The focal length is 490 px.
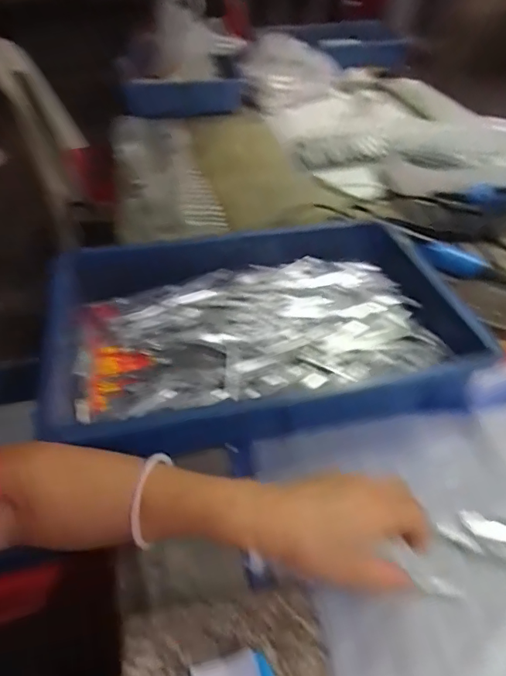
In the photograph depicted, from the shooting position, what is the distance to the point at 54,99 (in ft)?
4.89

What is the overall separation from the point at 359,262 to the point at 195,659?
19.72 inches

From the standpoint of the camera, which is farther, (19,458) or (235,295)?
(235,295)

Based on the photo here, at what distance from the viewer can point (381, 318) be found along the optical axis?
1.888 ft

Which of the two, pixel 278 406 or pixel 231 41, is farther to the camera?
pixel 231 41

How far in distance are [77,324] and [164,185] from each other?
423mm

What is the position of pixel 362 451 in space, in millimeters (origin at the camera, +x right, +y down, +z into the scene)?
(102, 105, 459)

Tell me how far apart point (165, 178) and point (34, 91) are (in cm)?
84.6

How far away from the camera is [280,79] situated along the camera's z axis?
1.23 m

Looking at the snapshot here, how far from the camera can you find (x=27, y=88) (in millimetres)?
1445

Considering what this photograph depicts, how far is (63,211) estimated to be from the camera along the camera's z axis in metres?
1.48

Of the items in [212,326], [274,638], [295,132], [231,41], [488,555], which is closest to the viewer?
[274,638]

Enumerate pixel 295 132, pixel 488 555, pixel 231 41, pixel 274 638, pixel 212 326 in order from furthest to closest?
pixel 231 41
pixel 295 132
pixel 212 326
pixel 488 555
pixel 274 638

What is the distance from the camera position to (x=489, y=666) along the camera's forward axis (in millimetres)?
348

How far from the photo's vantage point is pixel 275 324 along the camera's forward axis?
57.1cm

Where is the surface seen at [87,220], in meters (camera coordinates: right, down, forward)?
(-0.499, -0.354, 1.472)

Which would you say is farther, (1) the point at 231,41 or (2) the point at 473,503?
(1) the point at 231,41

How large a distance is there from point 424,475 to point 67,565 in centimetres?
43.3

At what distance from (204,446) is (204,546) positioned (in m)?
0.09

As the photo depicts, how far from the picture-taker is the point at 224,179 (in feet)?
3.10

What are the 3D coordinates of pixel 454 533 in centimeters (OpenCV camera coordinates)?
(16.9, 16.4, 41.3)

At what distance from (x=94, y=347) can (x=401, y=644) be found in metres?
0.42

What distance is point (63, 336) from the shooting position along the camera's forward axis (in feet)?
1.91
